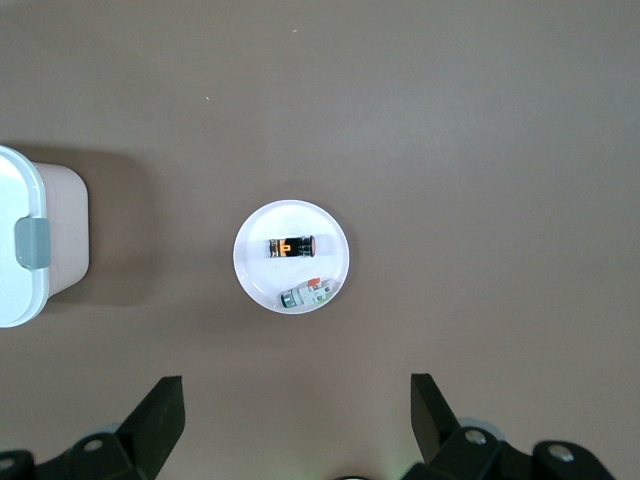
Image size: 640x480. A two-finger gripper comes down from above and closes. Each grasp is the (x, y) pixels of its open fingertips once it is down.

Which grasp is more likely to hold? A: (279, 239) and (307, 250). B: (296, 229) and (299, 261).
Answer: B

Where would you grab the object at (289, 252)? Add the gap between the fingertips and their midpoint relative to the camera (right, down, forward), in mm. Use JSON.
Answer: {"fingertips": [[291, 230], [294, 260]], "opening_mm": 49, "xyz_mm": [-47, 6, 621]}

